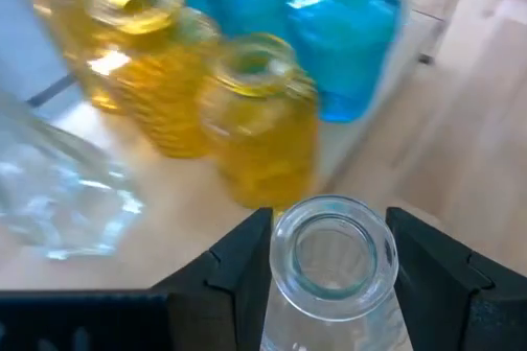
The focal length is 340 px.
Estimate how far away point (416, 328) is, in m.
0.083
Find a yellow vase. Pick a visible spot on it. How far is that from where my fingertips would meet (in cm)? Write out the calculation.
Where the fingertips would meet: at (334, 225), depth ≈ 11.0 cm
Yellow vase: at (260, 94), depth ≈ 14.8 cm
Ahead = object depth − fingertip depth = 14.8 − 11.0 = 3.8 cm
Right of the fingertips ≈ -2.9 cm
Down from the fingertips ≈ -5.0 cm
Straight-line distance = √(ahead² + right² + down²) = √(3.8² + (-2.9)² + (-5.0)²) = 6.9 cm
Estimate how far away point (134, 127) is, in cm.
24.7
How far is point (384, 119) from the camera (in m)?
0.309
